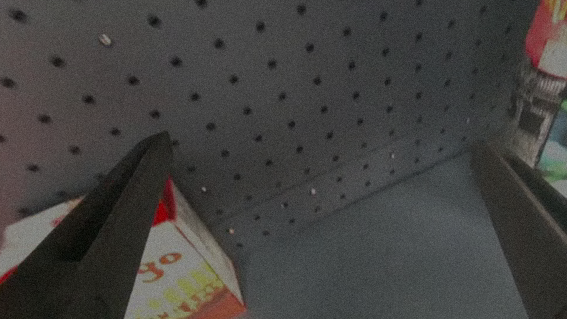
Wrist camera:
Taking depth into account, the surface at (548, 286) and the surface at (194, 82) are 190 millimeters apart.
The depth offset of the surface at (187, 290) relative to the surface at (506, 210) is 152 millimeters.
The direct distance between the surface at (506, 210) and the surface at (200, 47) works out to 167 millimeters.
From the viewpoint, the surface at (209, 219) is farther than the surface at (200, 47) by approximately 90 millimeters.
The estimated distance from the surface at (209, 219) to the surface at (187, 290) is 59 millimeters.
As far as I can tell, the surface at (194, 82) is 221 millimeters from the camera.
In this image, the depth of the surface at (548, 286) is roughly 86 millimeters.
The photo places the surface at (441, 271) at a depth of 295 millimeters.
